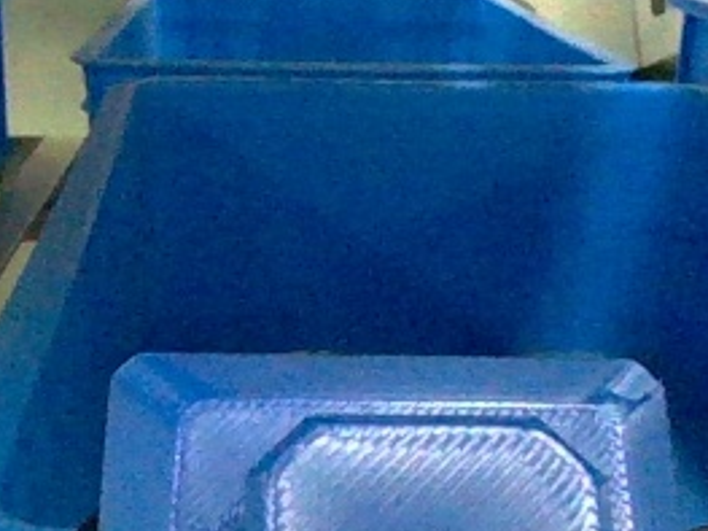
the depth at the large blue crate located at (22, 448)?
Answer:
22.3cm
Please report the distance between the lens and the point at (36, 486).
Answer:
23.2cm
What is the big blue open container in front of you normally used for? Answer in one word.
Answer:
Storage
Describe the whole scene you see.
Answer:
A large, deep blue open container with sloping sides fills most of the view, and part of another blue container is visible behind it. At the bottom edge is a shiny, bluish-silver piece with cut corners and a ridged, raised or recessed panel. The background beyond the containers is pale.
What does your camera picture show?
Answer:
It shows a large blue open container, with another blue container behind it and a shiny piece with angled corners in the foreground.
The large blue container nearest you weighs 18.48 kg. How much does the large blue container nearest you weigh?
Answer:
18.48 kg
